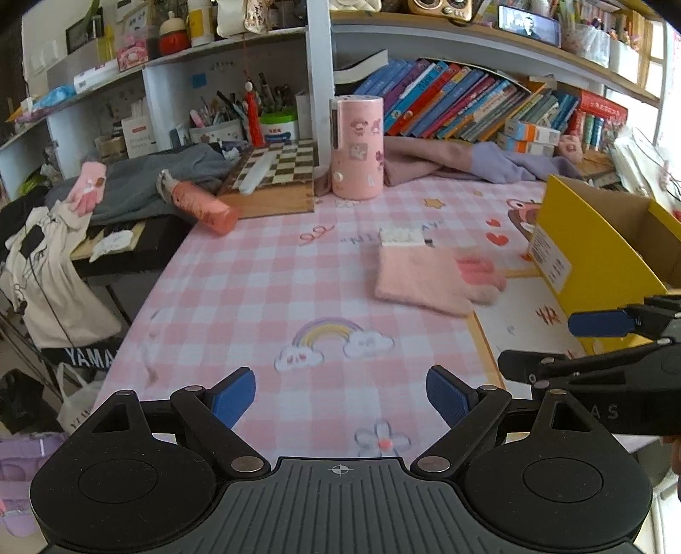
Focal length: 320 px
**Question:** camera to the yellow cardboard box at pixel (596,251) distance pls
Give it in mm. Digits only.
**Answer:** 237

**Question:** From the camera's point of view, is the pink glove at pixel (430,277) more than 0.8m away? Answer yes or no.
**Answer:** No

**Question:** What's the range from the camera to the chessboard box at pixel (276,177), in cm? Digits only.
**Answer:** 46.5

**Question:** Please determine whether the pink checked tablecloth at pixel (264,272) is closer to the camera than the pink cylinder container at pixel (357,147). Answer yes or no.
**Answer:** Yes

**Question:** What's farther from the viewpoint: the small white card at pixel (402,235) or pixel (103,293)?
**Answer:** pixel (103,293)

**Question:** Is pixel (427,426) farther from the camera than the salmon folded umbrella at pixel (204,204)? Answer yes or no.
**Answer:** No

